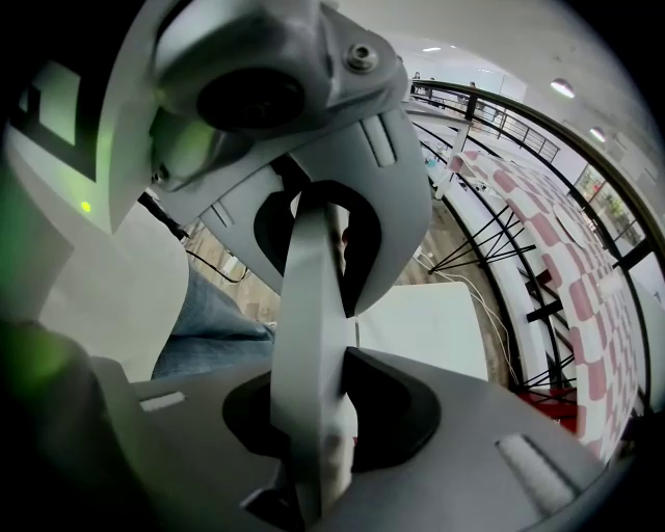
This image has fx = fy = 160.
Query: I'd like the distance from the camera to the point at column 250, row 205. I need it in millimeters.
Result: 66 millimeters
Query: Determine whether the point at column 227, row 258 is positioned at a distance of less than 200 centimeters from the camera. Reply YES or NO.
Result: YES
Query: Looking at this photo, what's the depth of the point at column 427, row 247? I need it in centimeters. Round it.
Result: 102 centimeters
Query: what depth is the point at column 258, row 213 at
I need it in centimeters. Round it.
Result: 7 centimeters
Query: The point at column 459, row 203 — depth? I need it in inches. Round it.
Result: 43 inches
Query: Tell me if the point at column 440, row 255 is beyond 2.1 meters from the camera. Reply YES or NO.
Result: NO
